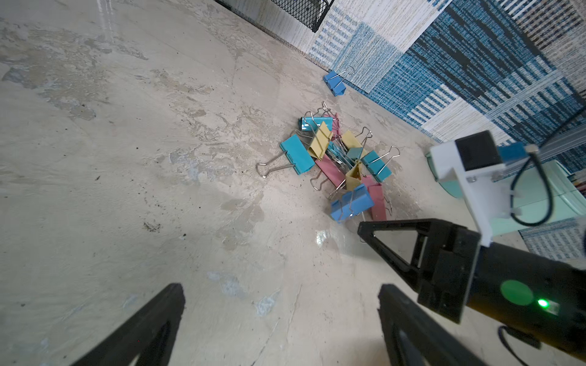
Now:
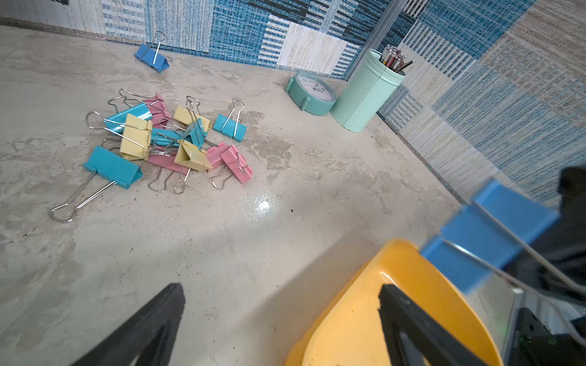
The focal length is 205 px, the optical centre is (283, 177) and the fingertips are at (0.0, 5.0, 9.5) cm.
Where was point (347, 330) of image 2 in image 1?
out of view
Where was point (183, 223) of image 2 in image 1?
[325, 225]
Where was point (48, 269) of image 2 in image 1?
[247, 203]
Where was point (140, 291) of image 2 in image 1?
[289, 258]
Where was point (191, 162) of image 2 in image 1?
[358, 182]
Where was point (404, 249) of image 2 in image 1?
out of view
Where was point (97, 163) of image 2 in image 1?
[290, 146]
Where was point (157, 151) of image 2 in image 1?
[326, 158]
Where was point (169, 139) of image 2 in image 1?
[336, 153]
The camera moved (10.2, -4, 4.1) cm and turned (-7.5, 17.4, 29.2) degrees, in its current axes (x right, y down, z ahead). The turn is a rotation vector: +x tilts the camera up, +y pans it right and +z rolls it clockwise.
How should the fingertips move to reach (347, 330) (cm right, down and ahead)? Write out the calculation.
Same point in image 1: out of view, so can't triangulate
Depth by eye ≈ 23.5 cm
Right of the camera ≈ 7.4 cm
Down from the camera ≈ 16.5 cm
From the fingertips = (right, down, depth) − fingertips = (7.4, 16.5, 23.5) − (0.0, 5.0, 9.5) = (7.4, 11.5, 14.0) cm
Would the fingertips close on that exact spot? no
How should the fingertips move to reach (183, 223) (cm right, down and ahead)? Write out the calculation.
Same point in image 1: (325, 225)
Lens distortion: small
Without the rotation = (325, 225) rotated by (7.5, -17.4, -29.2) degrees = (275, 187)
Parallax in x = 275 − 183 = 92 px
Pixels from centre = 275 − 283 = -8 px
Depth = (focal length × move right − pixels from centre × move ahead) ÷ parallax = (205 × 10.2 − (-8) × 4.1) ÷ 92 = (2091 − (-32.8)) ÷ 92 = 2123.8 ÷ 92 = 23.1 cm
Right of the camera ≈ -11.2 cm
Down from the camera ≈ 4.9 cm
From the fingertips = (right, down, depth) − fingertips = (-11.2, 4.9, 23.1) − (0.0, 5.0, 9.5) = (-11.2, -0.1, 13.6) cm
Would the fingertips close on that exact spot? no
